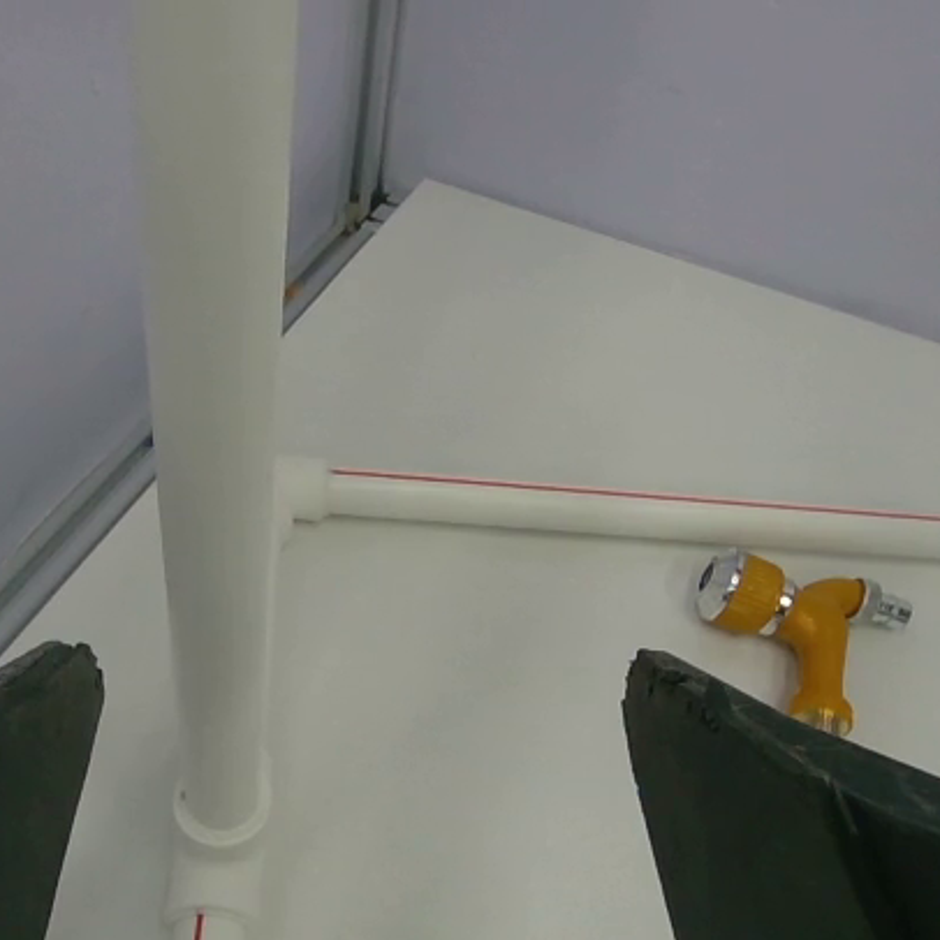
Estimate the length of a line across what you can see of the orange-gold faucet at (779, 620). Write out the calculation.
Real span ≈ 7.4 cm
Endpoints: (699, 578), (847, 656)
Apparent span = √((847 - 699)² + (656 - 578)²) = 167 px
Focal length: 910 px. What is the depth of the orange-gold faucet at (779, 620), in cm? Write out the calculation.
Depth = focal length × real span / apparent span = 910 × 7.4 / 167 = 40.3 cm
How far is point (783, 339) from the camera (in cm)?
61.5
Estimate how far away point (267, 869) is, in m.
0.346
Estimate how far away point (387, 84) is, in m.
0.670
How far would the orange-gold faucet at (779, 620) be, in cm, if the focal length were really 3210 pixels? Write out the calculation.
Depth = focal length × real span / apparent span = 3210 × 7.4 / 167 = 142.2 cm
